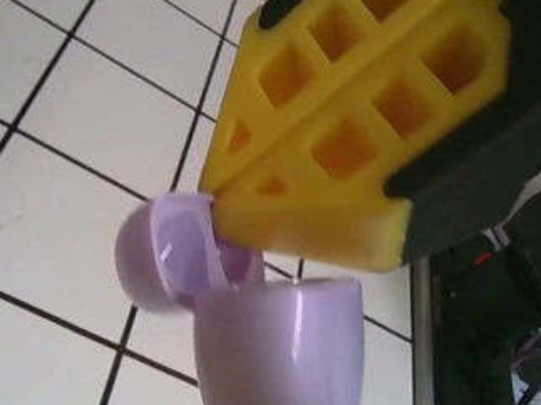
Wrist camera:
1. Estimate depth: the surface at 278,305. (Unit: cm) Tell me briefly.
Estimated at 9.7 cm.
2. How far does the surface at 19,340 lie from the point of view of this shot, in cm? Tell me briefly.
Looks like 30.4 cm.
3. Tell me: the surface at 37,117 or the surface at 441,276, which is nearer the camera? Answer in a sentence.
That's the surface at 37,117.
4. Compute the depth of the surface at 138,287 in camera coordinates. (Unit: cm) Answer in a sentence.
It's roughly 10.9 cm from the lens.
